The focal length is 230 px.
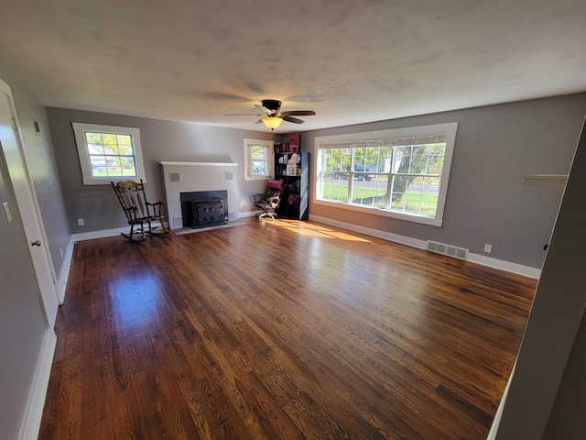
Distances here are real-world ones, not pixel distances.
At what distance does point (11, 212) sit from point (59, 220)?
2235 mm

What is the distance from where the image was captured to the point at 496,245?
3.44 m

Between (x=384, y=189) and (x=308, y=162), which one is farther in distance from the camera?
(x=308, y=162)

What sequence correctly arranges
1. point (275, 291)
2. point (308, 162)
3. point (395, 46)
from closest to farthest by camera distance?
point (395, 46)
point (275, 291)
point (308, 162)

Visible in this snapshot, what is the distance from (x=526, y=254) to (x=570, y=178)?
11.7 ft

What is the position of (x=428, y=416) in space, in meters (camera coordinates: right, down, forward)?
(0.82, 1.18, 1.40)

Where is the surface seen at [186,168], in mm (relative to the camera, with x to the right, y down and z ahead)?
(-2388, -1158, 5211)

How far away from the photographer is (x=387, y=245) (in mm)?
4426

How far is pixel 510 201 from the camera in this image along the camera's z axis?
3252mm

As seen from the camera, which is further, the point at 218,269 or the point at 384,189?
the point at 384,189

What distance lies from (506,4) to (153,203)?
225 inches

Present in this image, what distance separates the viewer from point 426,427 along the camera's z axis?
1.34 metres

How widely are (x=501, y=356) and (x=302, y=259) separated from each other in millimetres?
2396

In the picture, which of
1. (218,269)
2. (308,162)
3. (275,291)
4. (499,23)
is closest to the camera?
(499,23)

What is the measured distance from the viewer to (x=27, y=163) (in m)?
2.16

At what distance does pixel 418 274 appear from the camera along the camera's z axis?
10.6 ft

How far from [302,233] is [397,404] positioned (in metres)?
3.77

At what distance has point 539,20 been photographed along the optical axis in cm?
136

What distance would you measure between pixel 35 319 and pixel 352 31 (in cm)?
295

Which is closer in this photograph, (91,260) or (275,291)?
(275,291)

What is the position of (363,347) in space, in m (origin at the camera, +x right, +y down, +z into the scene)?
(0.58, 1.06, 1.92)

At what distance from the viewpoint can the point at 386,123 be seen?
4.46m

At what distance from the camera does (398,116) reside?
417 centimetres
